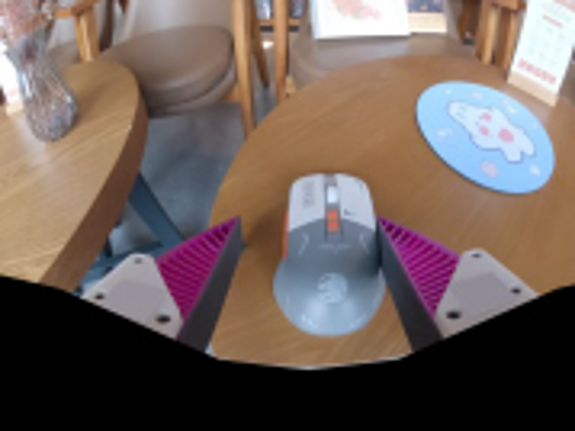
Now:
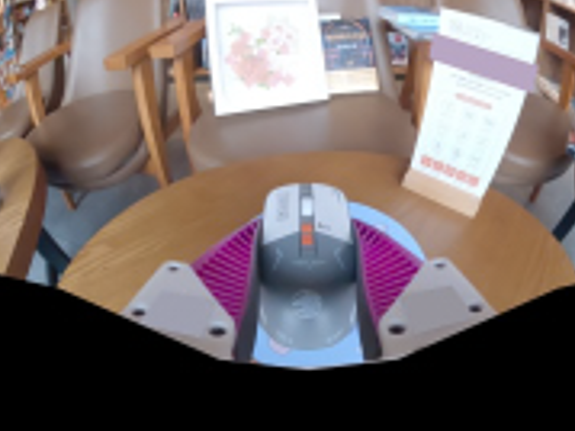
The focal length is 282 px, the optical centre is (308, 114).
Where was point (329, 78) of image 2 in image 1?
[408, 18]
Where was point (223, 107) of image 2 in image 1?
[323, 31]
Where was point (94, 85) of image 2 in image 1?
[158, 21]
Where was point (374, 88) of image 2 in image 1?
[443, 30]
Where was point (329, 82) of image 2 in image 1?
[409, 21]
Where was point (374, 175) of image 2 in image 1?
[486, 73]
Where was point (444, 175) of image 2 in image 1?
[533, 75]
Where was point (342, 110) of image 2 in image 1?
[420, 45]
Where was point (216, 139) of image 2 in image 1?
[324, 57]
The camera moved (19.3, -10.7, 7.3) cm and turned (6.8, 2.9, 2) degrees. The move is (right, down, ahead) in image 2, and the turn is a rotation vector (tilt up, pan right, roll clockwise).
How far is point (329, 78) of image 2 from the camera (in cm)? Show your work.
Same point in image 1: (408, 18)
Lens distortion: too large to triangulate
Estimated depth ~ 74.2 cm
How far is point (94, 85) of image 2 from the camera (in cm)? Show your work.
Same point in image 1: (158, 21)
Lens distortion: too large to triangulate
Estimated depth ~ 80.5 cm
